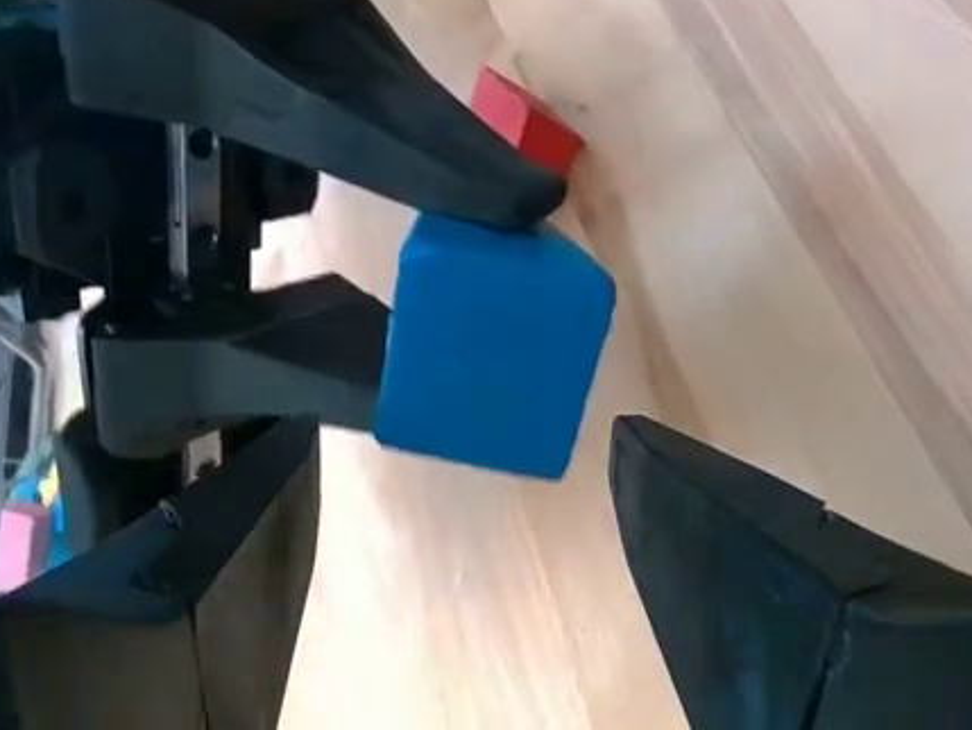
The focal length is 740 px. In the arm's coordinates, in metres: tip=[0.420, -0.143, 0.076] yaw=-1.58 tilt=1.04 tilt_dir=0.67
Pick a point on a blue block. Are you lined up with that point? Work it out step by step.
Blue block: pixel (506, 295)
Where the gripper would land, going straight down: (472, 457)
Gap right in the picture ≈ 0.020 m
Gap up in the picture ≈ 0.015 m
Picture right, in the arm's axes = (cos(yaw), sin(yaw)) = (cos(-1.58), sin(-1.58)) = (-0.009, -1.000)
Picture up, in the arm's axes = (-sin(yaw), cos(yaw)) = (1.000, -0.009)
Move = gap right × picture right + gap up × picture up = 0.020 × (-0.009, -1.000) + 0.015 × (1.000, -0.009) = (0.015, -0.020) m
Target = tip + move = (0.420, -0.143) + (0.015, -0.020) = (0.435, -0.163) m
Distance to move = √(0.015² + (-0.020)²) = 0.025 m
Lined up (within 0.02 m)? 0.025 ≥ 0.02, so no
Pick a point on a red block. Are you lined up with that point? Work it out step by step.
Red block: pixel (506, 107)
Where the gripper would land, going straight down: (472, 457)
Gap right in the picture ≈ -0.034 m, after correcting for the viewing angle (in raw pixels, the point is right of the landing spot)
Gap up in the picture ≈ 0.116 m
Picture right, in the arm's axes = (cos(yaw), sin(yaw)) = (cos(-1.58), sin(-1.58)) = (-0.009, -1.000)
Picture up, in the arm's axes = (-sin(yaw), cos(yaw)) = (1.000, -0.009)
Move = gap right × picture right + gap up × picture up = -0.034 × (-0.009, -1.000) + 0.116 × (1.000, -0.009) = (0.116, 0.033) m
Target = tip + move = (0.420, -0.143) + (0.116, 0.033) = (0.536, -0.110) m
Distance to move = √(0.116² + 0.033²) = 0.121 m
Lined up (within 0.02 m)? 0.121 ≥ 0.02, so no
